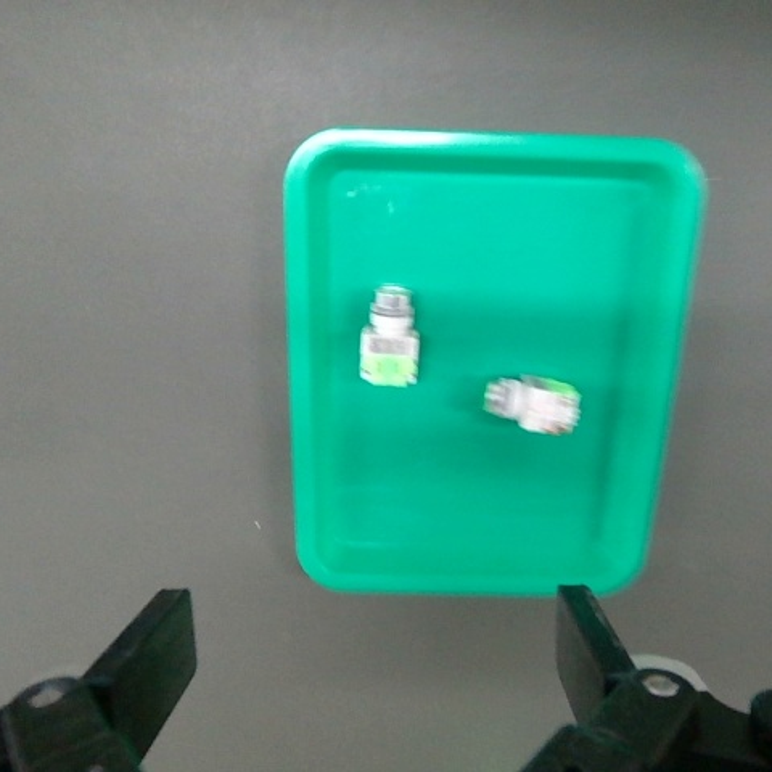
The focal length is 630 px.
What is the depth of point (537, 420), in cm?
42.8
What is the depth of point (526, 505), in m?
0.490
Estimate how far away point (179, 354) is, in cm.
45.1
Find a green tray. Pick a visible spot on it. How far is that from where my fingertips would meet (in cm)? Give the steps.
Where the fingertips would meet: at (377, 628), depth ≈ 16.4 cm
Green tray: at (324, 320), depth ≈ 43.4 cm
Ahead = object depth − fingertip depth = 43.4 − 16.4 = 27.0 cm
Right of the fingertips ≈ -5.4 cm
Down from the fingertips ≈ -11.2 cm
Distance = √(ahead² + right² + down²) = √(27.0² + (-5.4)² + (-11.2)²) = 29.7 cm
